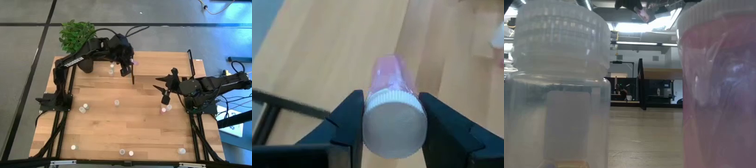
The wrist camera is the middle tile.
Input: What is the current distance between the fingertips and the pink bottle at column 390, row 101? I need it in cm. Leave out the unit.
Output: 2.4
